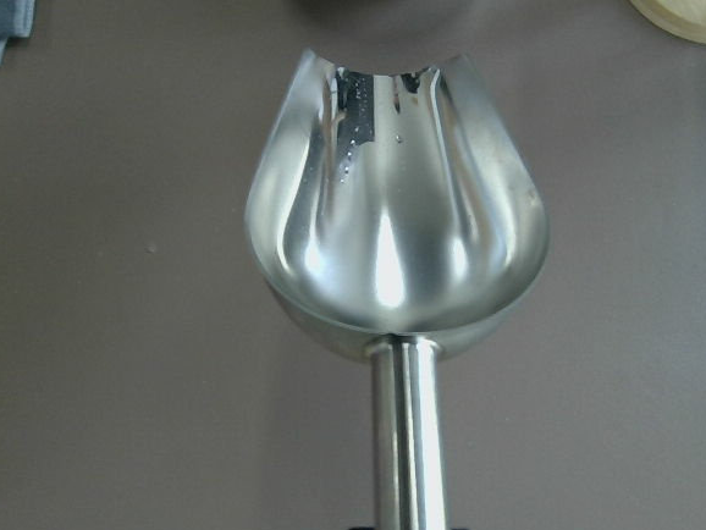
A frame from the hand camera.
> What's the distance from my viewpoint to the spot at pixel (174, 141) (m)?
0.384 m
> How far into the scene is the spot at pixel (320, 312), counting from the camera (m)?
0.134 m
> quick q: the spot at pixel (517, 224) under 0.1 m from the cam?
nope
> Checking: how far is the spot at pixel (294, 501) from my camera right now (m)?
0.371 m
